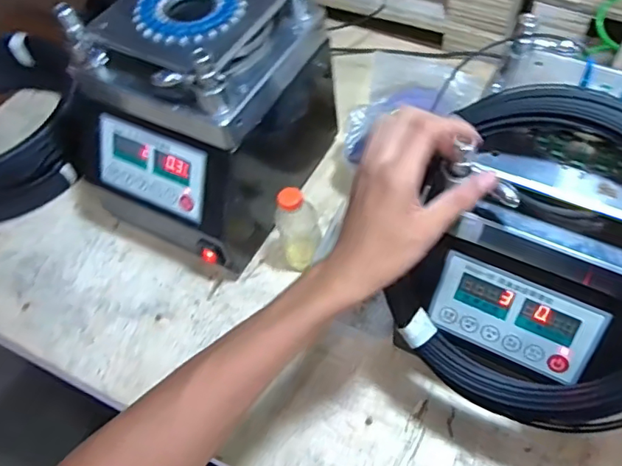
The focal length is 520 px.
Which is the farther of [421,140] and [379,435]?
[379,435]

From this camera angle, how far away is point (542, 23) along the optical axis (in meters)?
0.89

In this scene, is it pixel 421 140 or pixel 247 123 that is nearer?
pixel 421 140

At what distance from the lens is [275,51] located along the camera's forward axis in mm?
601

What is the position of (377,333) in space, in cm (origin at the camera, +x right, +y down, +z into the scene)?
(8.4, 12.5, 63.6)

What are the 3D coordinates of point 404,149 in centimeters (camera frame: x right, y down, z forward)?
(6.9, -6.1, 37.5)

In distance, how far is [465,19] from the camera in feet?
3.25

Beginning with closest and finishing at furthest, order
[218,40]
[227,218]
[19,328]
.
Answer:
[218,40], [227,218], [19,328]

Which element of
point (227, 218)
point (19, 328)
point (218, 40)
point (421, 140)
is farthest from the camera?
point (19, 328)

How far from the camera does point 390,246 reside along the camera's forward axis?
38.6 cm

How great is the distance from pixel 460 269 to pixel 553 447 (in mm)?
242

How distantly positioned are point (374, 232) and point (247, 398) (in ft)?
0.51

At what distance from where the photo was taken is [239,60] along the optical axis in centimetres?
58.1

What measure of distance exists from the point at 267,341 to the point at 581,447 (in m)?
0.39

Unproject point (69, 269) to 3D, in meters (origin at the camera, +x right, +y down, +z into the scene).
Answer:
(-0.327, 0.051, 0.756)

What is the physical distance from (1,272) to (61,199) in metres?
0.13

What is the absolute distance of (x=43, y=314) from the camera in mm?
729

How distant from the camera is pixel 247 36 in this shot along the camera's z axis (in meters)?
0.57

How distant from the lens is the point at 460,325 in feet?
1.65

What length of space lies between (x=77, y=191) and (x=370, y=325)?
1.633ft

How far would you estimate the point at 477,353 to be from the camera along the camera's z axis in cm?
51.3

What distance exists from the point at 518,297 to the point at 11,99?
928 millimetres
